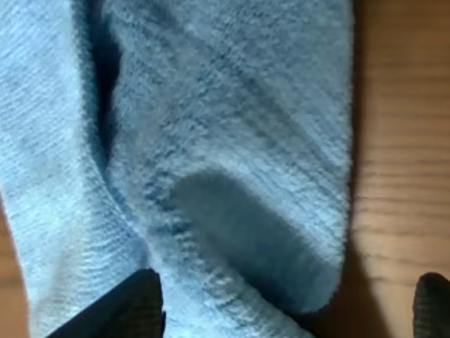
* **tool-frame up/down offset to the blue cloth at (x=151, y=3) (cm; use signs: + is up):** 5
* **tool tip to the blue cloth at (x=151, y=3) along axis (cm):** 8
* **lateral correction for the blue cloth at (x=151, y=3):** left
